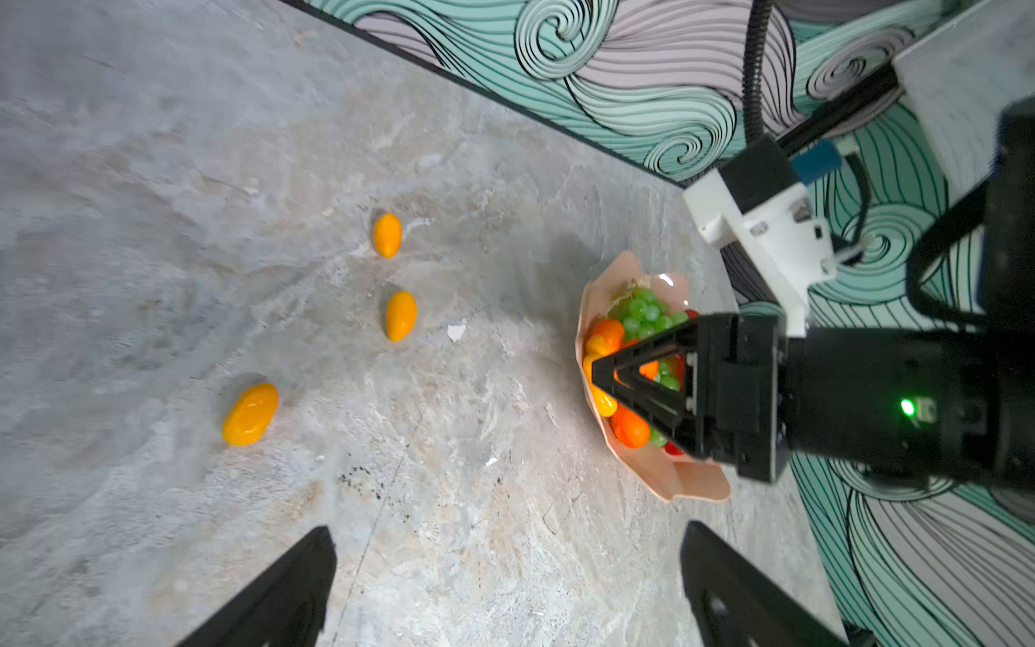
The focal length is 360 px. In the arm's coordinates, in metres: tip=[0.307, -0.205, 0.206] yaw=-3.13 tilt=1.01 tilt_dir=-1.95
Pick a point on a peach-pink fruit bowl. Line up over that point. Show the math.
Peach-pink fruit bowl: at (694, 488)
Where the gripper would land: (361, 520)
Offset right in the image ≈ 0.294 m
Offset up in the image ≈ 0.021 m
Image right, in the arm's axes = (cos(yaw), sin(yaw)) = (cos(-3.13), sin(-3.13)) = (-1.000, -0.012)
Image up, in the arm's axes = (-sin(yaw), cos(yaw)) = (0.012, -1.000)
Move = offset right × image right + offset up × image up = 0.294 × (-1.000, -0.012) + 0.021 × (0.012, -1.000) = (-0.294, -0.025) m
New position = tip + move = (0.307, -0.205) + (-0.294, -0.025) = (0.013, -0.230) m
Length of the move = √((-0.294)² + (-0.025)²) = 0.295 m
Lined up already (within 0.02 m)? 0.295 ≥ 0.02, so no
